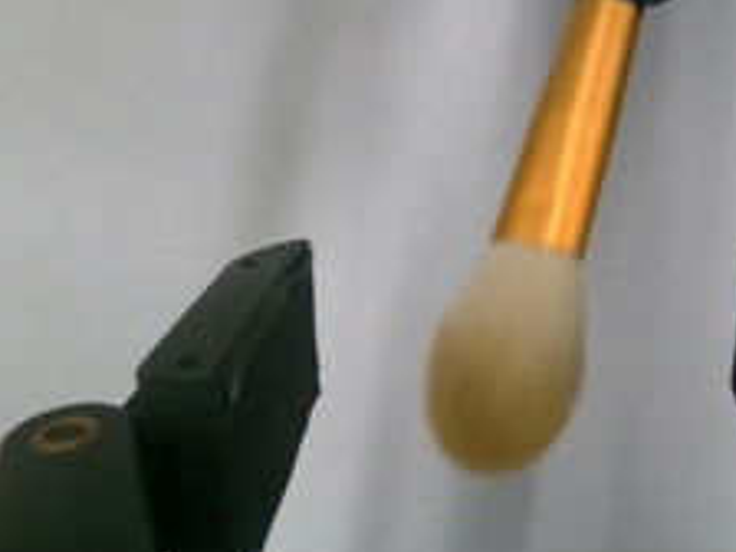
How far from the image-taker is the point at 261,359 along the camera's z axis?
82 millimetres

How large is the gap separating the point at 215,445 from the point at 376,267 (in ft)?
0.46

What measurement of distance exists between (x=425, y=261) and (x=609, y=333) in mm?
61

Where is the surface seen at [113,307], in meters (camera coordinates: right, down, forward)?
(-0.068, 0.009, 0.204)

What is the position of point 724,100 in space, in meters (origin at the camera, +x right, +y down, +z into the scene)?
(0.118, -0.059, 0.224)

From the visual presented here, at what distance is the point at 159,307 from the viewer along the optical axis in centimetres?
20.4

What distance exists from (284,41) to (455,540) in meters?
0.15

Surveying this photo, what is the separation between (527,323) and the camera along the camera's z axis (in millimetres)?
107

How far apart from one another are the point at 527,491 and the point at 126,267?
0.13m

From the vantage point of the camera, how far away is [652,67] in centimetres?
22.3

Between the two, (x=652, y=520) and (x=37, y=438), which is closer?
(x=37, y=438)

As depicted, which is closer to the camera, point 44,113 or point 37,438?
point 37,438

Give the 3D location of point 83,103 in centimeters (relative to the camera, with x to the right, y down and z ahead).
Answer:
(-7.8, -4.8, 20.9)

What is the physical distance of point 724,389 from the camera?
0.21m

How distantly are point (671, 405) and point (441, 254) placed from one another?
8.6 cm

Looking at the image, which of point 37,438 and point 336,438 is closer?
point 37,438

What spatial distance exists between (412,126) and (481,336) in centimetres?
12.0

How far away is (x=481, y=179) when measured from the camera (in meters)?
0.21

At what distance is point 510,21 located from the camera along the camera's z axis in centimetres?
22.1

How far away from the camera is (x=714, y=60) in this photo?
0.23 meters

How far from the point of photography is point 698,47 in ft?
0.74
